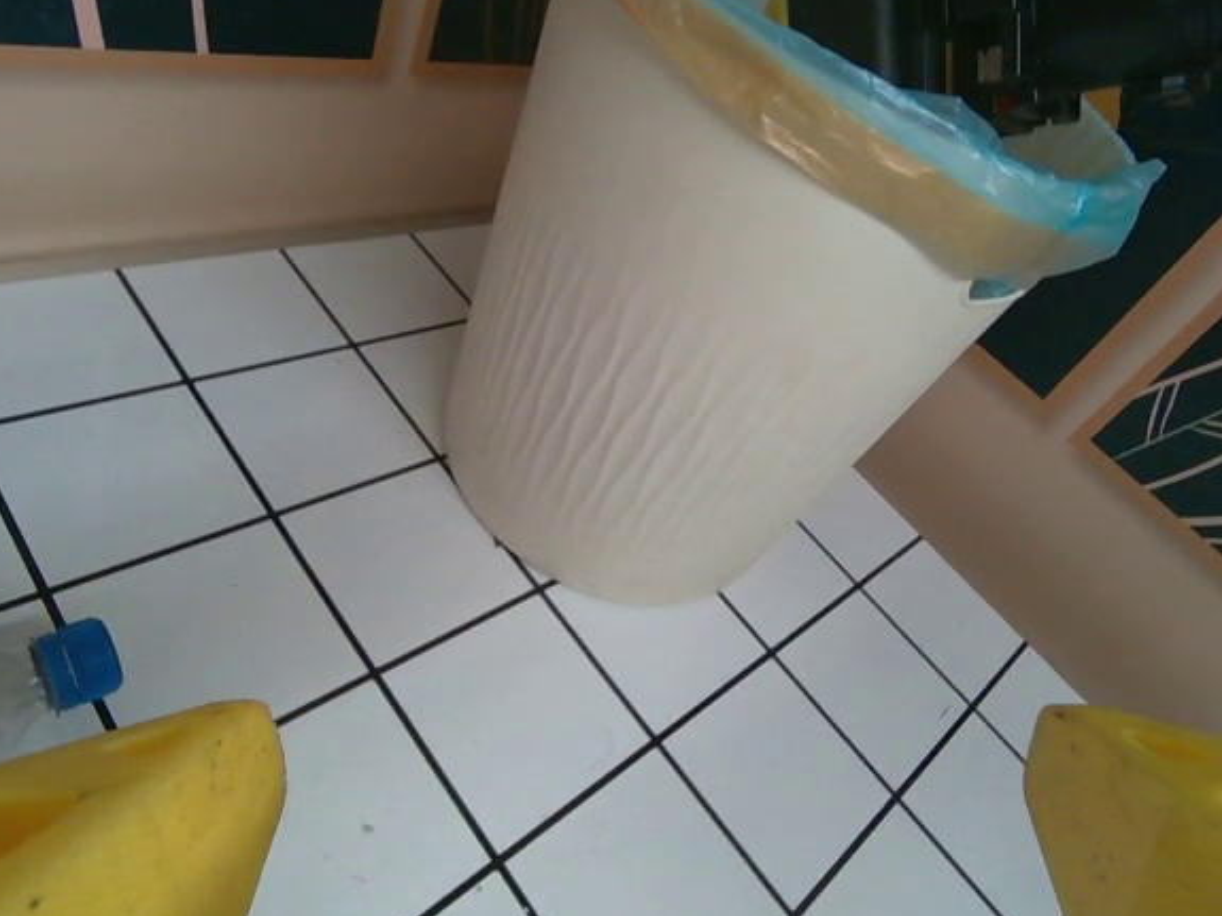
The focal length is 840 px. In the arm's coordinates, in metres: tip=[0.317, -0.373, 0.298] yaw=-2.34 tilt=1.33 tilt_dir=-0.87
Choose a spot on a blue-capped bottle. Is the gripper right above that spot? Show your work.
Blue-capped bottle: at (62, 664)
Where the gripper would land: below the image
Offset right in the image ≈ -0.127 m
Offset up in the image ≈ 0.124 m
Image right, in the arm's axes = (cos(yaw), sin(yaw)) = (cos(-2.34), sin(-2.34)) = (-0.696, -0.718)
Image up, in the arm's axes = (-sin(yaw), cos(yaw)) = (0.718, -0.696)
Move = offset right · image right + offset up · image up = -0.127 · (-0.696, -0.718) + 0.124 · (0.718, -0.696) = (0.177, 0.005) m
Goal = tip + move = (0.317, -0.373) + (0.177, 0.005) = (0.494, -0.368) m
Distance to move = √(0.177² + 0.005²) = 0.177 m
Lined up (within 0.02 m)? 0.177 ≥ 0.02, so no
